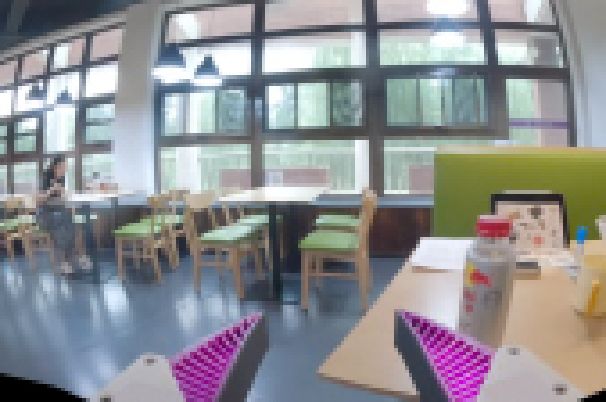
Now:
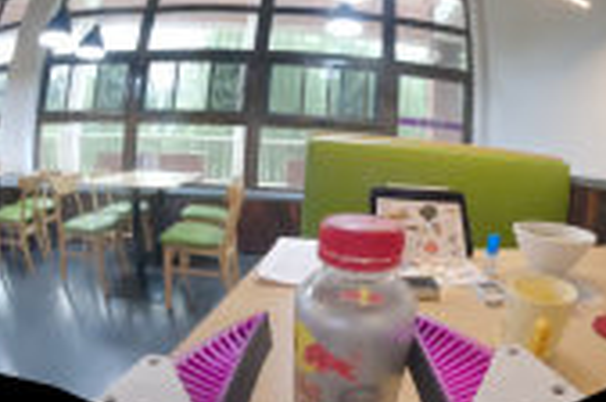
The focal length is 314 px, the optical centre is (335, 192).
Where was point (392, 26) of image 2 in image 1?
[490, 31]
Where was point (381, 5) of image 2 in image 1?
[476, 11]
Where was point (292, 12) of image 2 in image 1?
[395, 26]
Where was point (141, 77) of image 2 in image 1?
[260, 99]
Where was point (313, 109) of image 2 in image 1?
[430, 118]
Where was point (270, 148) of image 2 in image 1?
[391, 157]
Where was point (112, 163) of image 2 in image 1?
[241, 180]
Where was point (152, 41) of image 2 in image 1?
[265, 65]
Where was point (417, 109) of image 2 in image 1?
[526, 109]
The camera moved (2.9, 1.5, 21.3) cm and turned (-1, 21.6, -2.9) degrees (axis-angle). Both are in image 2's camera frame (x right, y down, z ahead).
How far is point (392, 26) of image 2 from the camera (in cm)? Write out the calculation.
Match in image 1: (490, 31)
Lens distortion: too large to triangulate
Estimated depth ≈ 289.7 cm
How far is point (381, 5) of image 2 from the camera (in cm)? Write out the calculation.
Match in image 1: (476, 11)
Lens distortion: too large to triangulate
Estimated depth ≈ 286.7 cm
